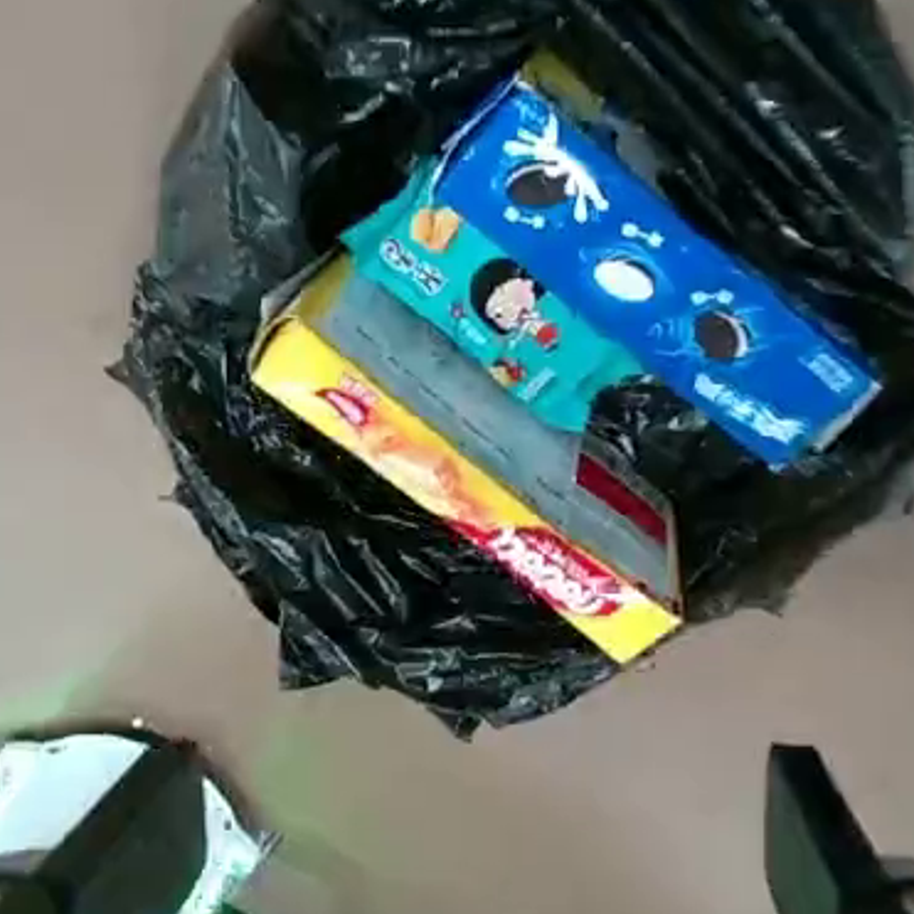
Prompt: Robot self-check: advance 0.1 m in gripper direction; still short of the teal snack @ (415, 245)?
Response: Yes.

Prompt: Please find the distance between the wrinkled black bag @ (742, 52) and the gripper's fingertips. (Unit: m) A rough figure will do. Number only.
Response: 0.26

Prompt: Tell me if the teal snack @ (415, 245) is further right than the fingers.
Response: No.

